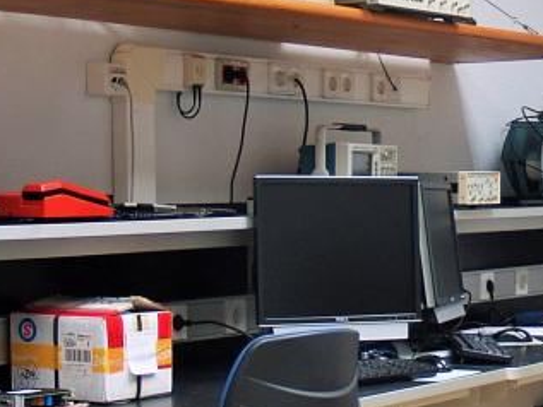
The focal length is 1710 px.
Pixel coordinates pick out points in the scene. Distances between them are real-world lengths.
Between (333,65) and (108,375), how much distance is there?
4.66ft

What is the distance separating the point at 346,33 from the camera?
411cm

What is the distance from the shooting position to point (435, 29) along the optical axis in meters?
4.09

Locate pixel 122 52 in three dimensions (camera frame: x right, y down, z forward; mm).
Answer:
(-316, -326, 3780)

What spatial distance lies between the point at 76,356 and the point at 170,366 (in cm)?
20

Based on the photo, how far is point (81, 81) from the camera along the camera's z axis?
3753mm

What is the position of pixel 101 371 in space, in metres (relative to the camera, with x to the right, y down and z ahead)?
(-0.31, 0.32, 3.27)

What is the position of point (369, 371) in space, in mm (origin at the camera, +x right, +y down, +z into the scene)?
(202, 349, 3536)

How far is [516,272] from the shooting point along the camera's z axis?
16.6 ft

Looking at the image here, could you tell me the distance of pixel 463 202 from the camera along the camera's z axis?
450 cm

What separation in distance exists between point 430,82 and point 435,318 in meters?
0.90

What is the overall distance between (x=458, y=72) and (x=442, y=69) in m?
0.08

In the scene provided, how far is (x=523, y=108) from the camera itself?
524 centimetres

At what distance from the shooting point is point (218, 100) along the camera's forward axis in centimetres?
411

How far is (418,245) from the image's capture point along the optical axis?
4094mm

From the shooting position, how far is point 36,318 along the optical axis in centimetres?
338
